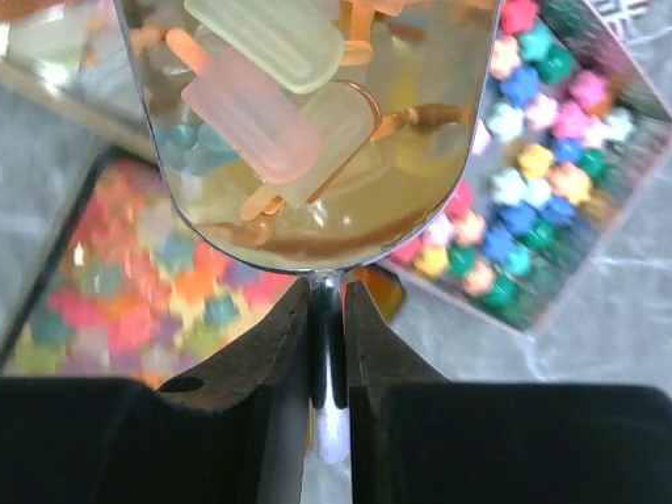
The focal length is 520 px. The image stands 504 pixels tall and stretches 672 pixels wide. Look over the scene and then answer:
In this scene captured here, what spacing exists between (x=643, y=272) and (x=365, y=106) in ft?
1.48

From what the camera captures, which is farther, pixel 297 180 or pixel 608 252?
pixel 608 252

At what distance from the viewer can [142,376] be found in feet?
0.96

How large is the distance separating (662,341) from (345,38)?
1.797ft

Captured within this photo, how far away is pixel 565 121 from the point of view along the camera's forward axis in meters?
0.32

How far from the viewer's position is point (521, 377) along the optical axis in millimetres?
443

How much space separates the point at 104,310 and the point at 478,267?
0.755 feet

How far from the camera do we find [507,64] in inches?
11.36

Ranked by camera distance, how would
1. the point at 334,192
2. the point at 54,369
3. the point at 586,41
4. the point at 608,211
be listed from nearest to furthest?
1. the point at 334,192
2. the point at 54,369
3. the point at 586,41
4. the point at 608,211

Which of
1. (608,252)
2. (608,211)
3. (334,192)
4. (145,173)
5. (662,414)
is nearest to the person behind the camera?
(662,414)

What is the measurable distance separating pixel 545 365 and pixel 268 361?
41.8cm

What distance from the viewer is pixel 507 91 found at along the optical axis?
0.30 meters

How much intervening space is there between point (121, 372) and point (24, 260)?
0.254 ft

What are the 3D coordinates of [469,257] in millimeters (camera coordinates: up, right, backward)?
(-4, 88, -340)

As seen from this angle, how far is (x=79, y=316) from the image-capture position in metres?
0.26

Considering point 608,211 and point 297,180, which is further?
point 608,211

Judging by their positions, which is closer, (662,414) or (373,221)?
(662,414)

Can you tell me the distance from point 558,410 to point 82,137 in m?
0.26

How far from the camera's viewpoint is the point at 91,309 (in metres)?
0.26

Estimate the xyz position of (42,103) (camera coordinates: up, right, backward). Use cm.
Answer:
(6.5, -12.8, -22.4)

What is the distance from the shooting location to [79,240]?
246 mm

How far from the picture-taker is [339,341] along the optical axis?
0.380 ft

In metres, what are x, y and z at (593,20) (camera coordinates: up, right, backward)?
(0.126, 0.140, -0.269)
